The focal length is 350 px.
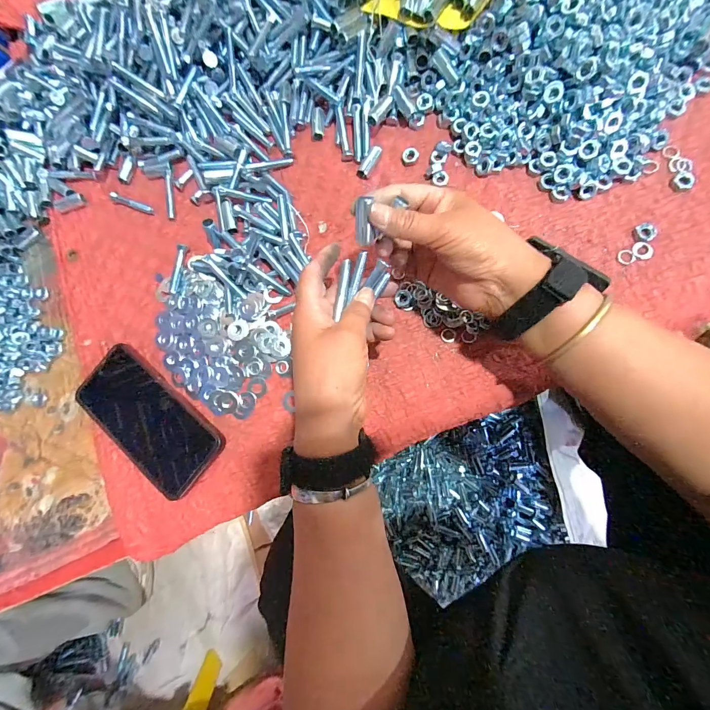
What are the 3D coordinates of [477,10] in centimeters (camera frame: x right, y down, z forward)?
(11.8, -33.0, 33.7)

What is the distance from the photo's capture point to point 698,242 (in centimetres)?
32.0

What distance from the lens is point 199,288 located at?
38.1cm

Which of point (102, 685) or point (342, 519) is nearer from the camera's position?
point (342, 519)

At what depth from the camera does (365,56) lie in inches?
14.49

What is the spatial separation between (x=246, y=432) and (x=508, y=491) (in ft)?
1.699

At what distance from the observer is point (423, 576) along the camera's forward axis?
0.704 m

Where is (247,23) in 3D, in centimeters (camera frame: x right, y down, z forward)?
(-11.8, -36.6, 38.8)

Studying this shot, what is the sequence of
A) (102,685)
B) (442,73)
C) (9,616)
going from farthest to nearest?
(102,685), (9,616), (442,73)

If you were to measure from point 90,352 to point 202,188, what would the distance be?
0.226 m

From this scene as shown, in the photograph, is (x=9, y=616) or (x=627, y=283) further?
(x=9, y=616)

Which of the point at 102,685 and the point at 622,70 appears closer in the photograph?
the point at 622,70

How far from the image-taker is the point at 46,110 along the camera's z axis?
43.4cm

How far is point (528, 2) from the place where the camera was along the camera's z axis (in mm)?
313

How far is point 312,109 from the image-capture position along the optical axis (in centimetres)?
39.9

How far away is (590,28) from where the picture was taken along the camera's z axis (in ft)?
1.004

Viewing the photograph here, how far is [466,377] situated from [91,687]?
3.561 feet

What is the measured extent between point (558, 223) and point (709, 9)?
24.5 cm

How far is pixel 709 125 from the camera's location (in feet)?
1.100

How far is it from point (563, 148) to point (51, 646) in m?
1.008

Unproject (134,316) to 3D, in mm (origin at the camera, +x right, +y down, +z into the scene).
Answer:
(-251, -44, 399)

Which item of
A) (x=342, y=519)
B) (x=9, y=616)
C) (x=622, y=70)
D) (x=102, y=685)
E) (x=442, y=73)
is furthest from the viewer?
(x=102, y=685)

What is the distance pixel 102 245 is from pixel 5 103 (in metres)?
0.222
